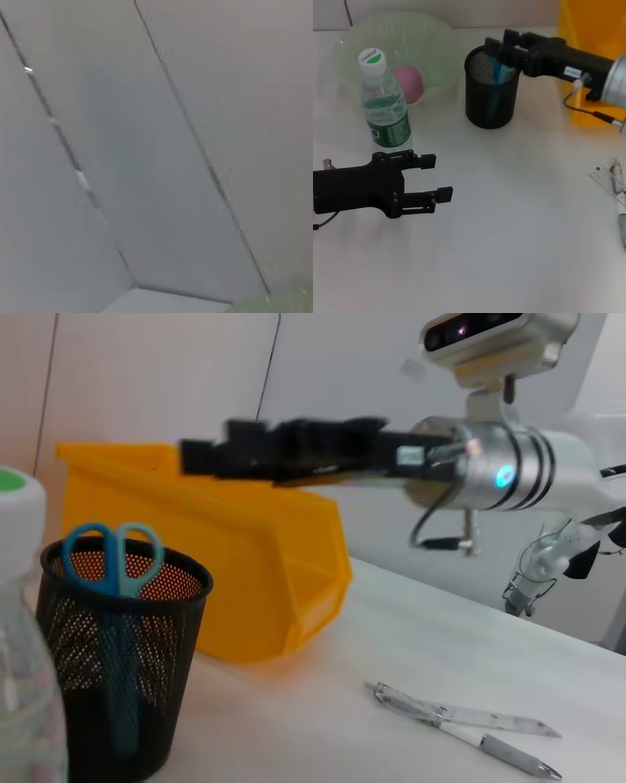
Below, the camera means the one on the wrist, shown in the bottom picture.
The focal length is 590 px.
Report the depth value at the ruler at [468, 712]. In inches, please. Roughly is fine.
It's about 19 in away.

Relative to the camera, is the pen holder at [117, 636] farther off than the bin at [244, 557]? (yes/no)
No.

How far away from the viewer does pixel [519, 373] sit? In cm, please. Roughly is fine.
Approximately 33 cm.

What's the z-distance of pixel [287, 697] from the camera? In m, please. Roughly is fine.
Pixel [287, 697] sits about 0.43 m away.

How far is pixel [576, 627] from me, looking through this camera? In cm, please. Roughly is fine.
Close to 236 cm.

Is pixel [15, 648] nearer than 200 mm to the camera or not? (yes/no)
Yes.

